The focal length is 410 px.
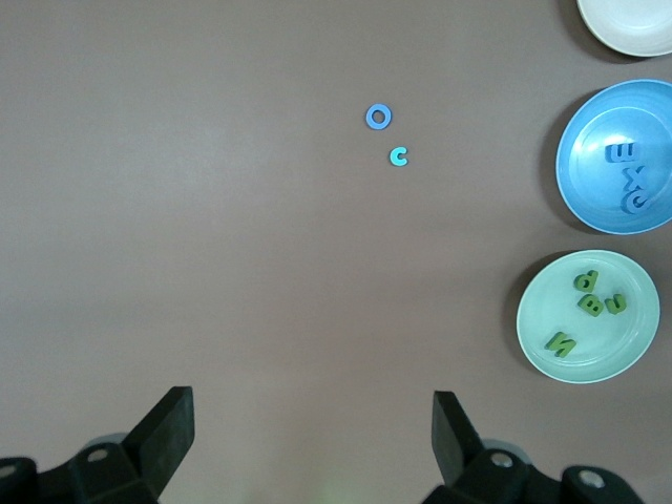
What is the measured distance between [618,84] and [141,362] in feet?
2.539

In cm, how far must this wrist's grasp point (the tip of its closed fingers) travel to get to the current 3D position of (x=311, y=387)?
48.6

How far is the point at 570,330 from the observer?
23.34 inches

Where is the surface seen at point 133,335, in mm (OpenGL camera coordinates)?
(-315, -121, -621)

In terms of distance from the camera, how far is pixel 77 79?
55.3cm

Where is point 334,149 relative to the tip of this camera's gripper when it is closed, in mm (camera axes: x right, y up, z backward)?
(4, 209, -396)

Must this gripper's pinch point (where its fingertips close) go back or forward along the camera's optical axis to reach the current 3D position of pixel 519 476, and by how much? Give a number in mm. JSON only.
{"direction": "back", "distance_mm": 66}

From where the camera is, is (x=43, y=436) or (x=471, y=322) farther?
(x=43, y=436)

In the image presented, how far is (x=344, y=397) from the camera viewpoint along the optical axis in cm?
62.9

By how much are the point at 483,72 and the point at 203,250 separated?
1.505 ft

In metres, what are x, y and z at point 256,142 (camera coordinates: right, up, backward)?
(-0.114, 0.158, -0.562)

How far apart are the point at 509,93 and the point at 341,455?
59.0 cm

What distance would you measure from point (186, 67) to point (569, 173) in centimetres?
53.9

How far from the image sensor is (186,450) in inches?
5.58

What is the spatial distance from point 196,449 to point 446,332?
0.442 m

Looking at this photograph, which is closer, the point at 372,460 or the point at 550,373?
the point at 550,373

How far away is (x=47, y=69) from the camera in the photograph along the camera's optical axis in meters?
0.551

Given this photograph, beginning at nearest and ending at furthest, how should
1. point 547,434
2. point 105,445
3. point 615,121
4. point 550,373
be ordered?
point 105,445 → point 615,121 → point 550,373 → point 547,434

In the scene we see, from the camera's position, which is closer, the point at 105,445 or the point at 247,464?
the point at 105,445

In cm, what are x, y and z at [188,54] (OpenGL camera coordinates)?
(-20.3, 27.2, -54.3)

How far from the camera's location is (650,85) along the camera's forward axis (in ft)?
1.689

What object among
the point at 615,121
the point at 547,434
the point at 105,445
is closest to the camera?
the point at 105,445

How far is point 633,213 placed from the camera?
1.815 feet

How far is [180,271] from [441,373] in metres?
0.421

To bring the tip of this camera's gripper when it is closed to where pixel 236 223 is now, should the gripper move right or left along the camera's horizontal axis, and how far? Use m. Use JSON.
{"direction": "left", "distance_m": 0.137}

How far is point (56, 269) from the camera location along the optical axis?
1.983 feet

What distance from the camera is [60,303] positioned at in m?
0.615
